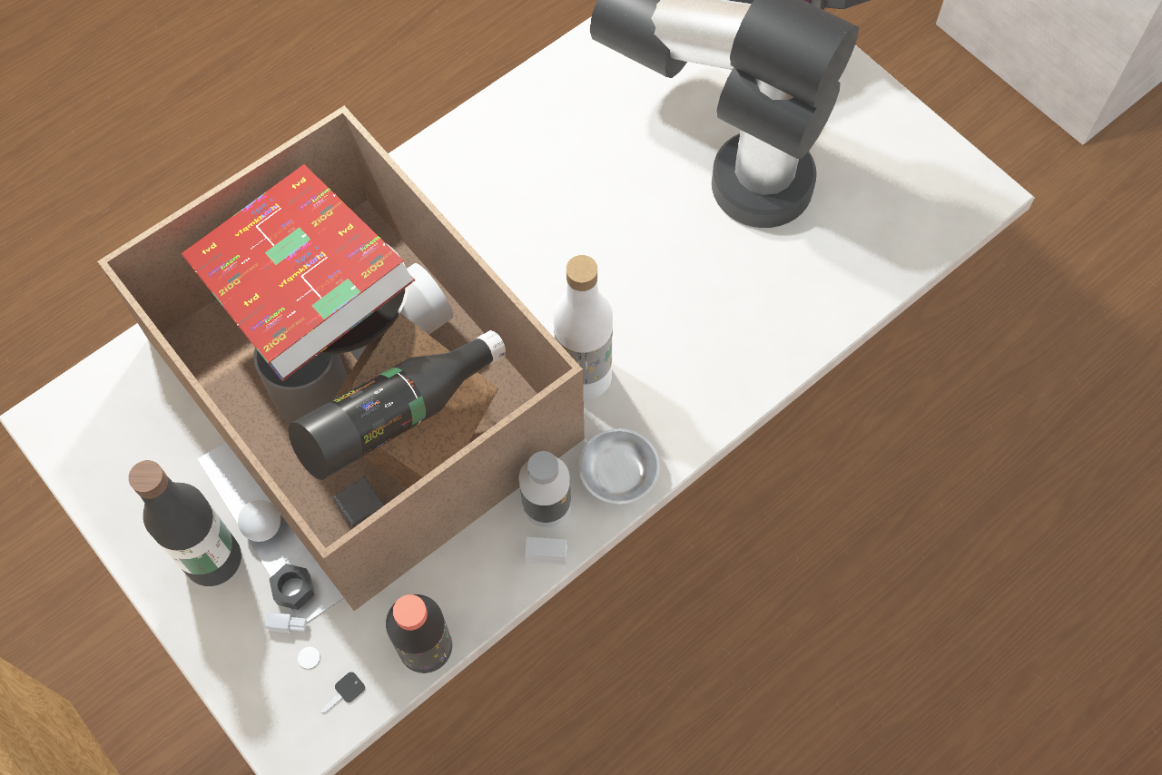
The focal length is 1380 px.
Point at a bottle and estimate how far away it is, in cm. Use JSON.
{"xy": [387, 406], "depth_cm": 128.2}
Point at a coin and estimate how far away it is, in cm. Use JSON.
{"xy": [309, 657], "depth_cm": 137.1}
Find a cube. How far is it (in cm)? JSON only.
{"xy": [358, 502], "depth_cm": 139.9}
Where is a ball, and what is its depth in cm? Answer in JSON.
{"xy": [259, 520], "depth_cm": 139.0}
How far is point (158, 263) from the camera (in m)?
1.430
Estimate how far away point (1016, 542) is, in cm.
223.9
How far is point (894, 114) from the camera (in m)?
1.645
